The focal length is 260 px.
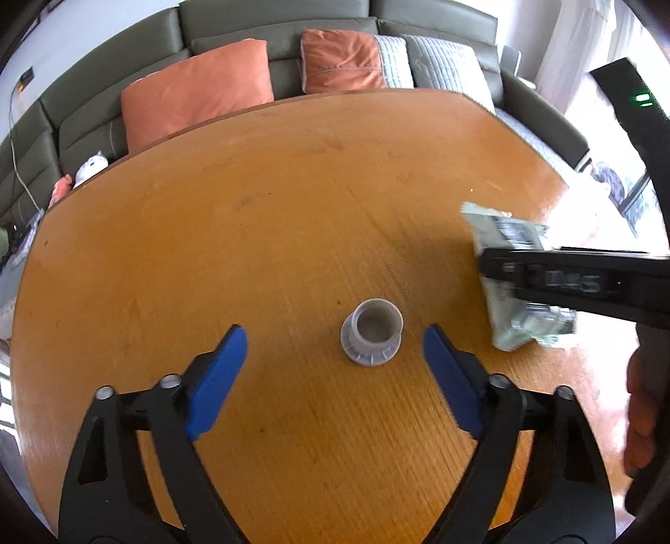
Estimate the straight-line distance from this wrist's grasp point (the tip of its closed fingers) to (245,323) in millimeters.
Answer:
51

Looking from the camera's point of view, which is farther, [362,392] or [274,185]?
[274,185]

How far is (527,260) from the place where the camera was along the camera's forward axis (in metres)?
0.103

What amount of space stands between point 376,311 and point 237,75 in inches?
33.96

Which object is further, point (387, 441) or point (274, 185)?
point (274, 185)

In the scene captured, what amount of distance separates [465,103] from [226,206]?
38.6cm

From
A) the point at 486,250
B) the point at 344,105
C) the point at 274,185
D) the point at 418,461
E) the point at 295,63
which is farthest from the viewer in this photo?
the point at 295,63

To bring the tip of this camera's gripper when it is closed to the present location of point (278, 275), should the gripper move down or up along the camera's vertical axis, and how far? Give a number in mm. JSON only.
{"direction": "up", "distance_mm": 30}

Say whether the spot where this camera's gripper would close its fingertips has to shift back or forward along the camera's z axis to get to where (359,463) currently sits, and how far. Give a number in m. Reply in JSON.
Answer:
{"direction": "back", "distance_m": 0.032}

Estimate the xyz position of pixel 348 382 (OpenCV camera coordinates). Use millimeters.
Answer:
(5, 57, 121)

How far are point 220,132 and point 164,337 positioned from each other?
228 mm

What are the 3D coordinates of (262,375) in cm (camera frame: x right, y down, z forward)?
(-3.8, 5.5, 12.1)

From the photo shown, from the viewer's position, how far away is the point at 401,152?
0.721ft

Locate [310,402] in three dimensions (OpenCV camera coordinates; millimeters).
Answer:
(-13, 66, 115)

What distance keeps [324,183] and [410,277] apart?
0.098m

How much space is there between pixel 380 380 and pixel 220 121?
316 millimetres

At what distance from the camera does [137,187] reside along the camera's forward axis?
198mm

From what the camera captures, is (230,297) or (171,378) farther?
(230,297)

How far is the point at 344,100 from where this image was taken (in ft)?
0.921

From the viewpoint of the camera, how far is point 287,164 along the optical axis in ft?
0.675

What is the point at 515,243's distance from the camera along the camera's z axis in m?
0.130

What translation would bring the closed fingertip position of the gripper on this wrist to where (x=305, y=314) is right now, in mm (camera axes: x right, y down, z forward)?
(-17, -10, 9)

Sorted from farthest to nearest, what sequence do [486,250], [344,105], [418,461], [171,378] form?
[344,105], [486,250], [418,461], [171,378]

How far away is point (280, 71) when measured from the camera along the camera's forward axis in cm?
70.0

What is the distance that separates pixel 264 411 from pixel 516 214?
24.2cm

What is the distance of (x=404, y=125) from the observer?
0.250 metres

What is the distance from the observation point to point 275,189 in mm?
189
